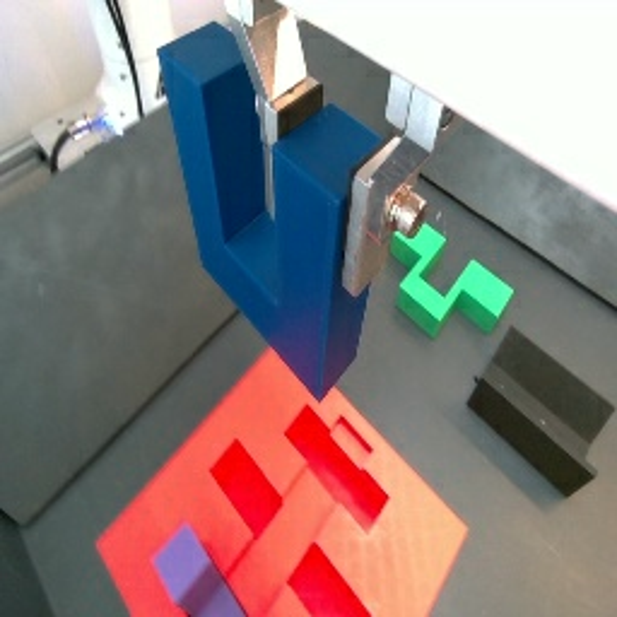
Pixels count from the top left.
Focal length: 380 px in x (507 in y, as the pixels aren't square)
- please estimate depth for the green block at (425,297)
No need to be exact.
- 48 cm
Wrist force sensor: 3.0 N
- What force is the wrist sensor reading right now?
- The wrist force sensor reads 3.0 N.
- Give the depth of the fixture at (543,406) relative to the camera. No need to be exact.
- 43 cm
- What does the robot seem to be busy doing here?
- Assembling blocks on a board
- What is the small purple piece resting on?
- The purple piece is resting on the red board.
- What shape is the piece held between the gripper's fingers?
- It is shaped like a U.
